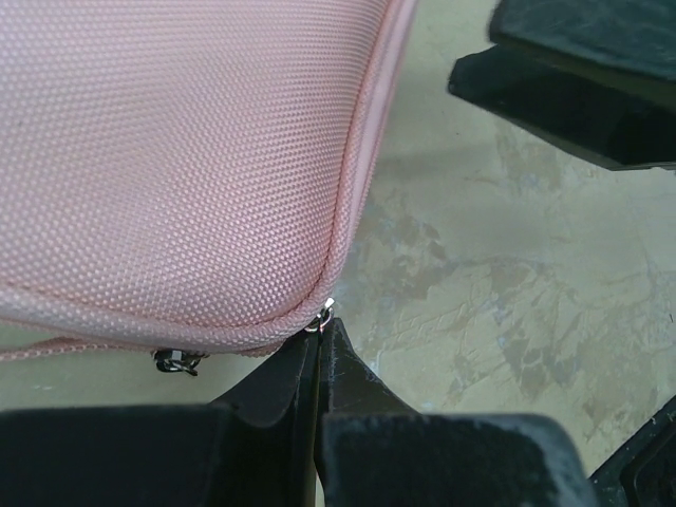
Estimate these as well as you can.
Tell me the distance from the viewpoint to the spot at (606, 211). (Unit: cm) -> I'd estimate 36.9 centimeters.
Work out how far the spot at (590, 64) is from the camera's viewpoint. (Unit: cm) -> That's 9.7 centimeters.
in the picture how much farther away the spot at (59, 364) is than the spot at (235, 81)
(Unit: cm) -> Just about 4.3 centimeters.
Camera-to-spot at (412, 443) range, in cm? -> Its depth is about 3.2 centimeters.
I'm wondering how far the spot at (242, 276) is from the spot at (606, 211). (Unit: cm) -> It's about 37.6 centimeters.
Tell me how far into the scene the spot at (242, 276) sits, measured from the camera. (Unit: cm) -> About 10.4 centimeters.
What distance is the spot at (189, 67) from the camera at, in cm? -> 10.9 centimeters or so.
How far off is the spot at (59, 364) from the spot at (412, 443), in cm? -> Roughly 17.2 centimeters.
